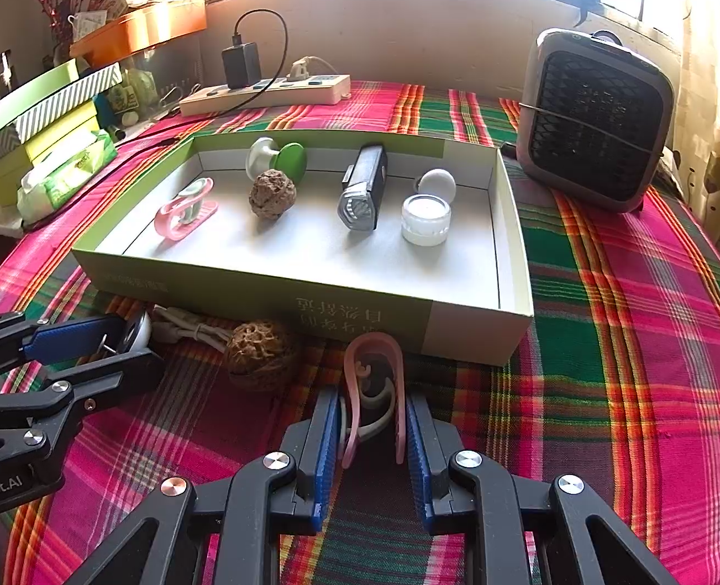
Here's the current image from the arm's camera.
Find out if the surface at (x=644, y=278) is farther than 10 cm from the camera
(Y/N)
Y

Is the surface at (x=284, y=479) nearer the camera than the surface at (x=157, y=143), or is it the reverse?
The surface at (x=284, y=479)

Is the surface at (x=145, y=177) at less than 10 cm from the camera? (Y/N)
N

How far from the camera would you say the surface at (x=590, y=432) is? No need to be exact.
Approximately 11 cm

